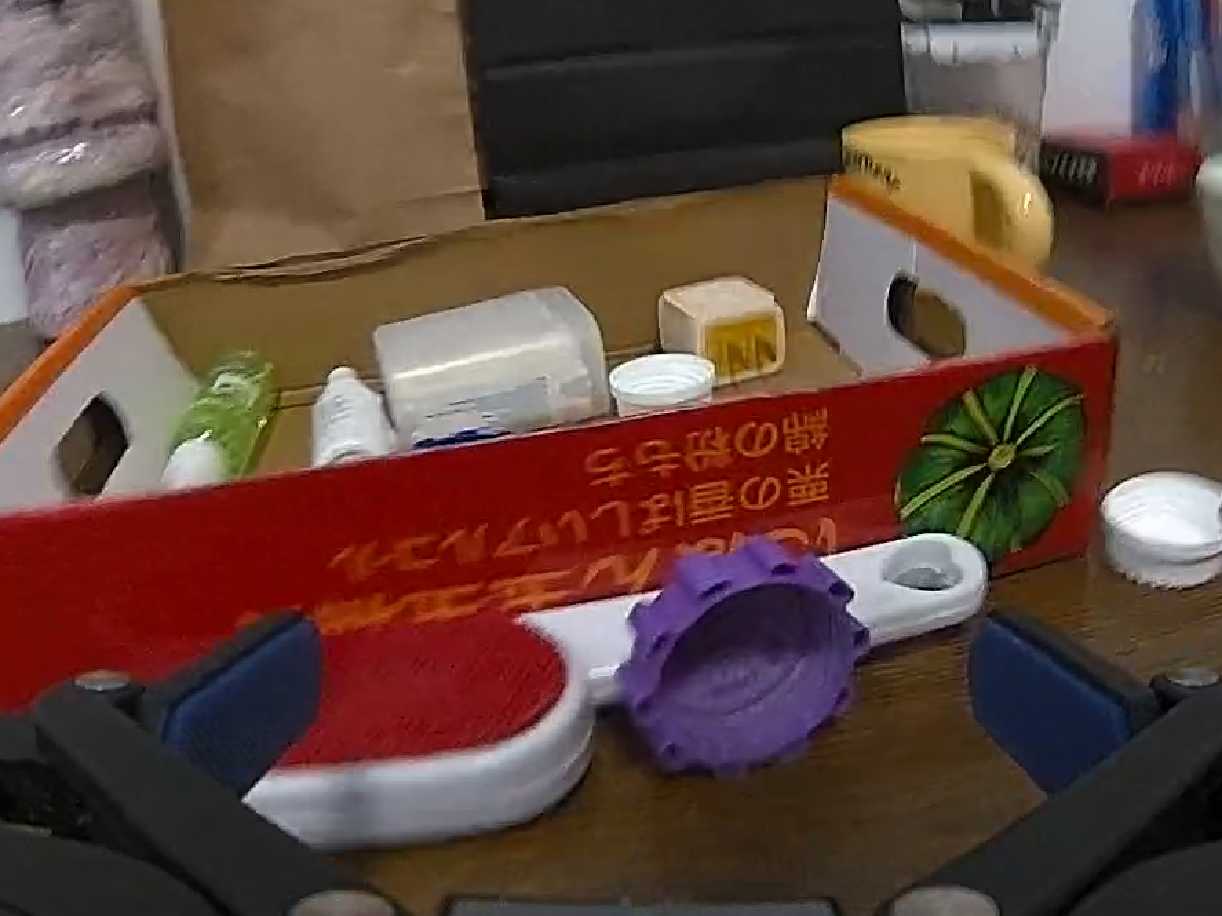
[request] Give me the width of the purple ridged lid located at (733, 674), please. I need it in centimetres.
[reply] ~5.4 centimetres
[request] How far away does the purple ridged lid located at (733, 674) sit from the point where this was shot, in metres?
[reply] ~0.219 metres
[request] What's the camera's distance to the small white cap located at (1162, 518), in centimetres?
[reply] ~27.1 centimetres
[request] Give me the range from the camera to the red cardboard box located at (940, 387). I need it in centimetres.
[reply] ~25.2 centimetres
